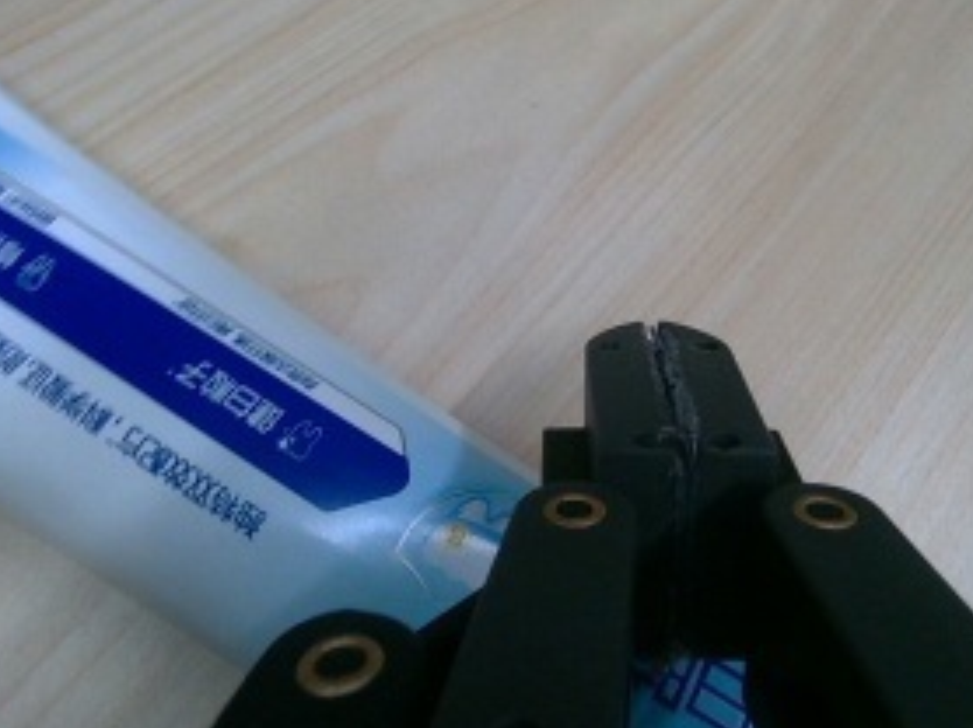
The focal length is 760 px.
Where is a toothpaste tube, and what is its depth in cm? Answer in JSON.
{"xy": [75, 362], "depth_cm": 11.0}
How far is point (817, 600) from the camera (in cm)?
6.0
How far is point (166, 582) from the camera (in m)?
0.108
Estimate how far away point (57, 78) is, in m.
0.142
